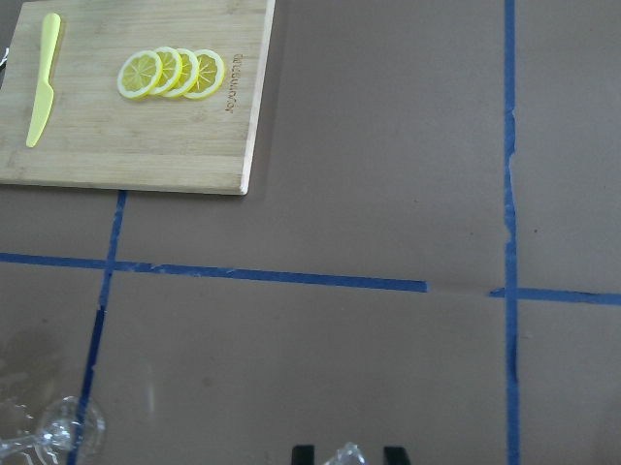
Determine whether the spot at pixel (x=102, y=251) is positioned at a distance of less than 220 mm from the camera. nope
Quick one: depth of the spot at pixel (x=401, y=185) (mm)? 437 mm
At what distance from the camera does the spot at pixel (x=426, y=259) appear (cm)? 41.5 cm
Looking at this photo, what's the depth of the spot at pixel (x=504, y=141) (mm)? 430 mm
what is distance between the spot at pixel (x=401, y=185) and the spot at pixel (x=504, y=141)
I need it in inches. 4.2 in
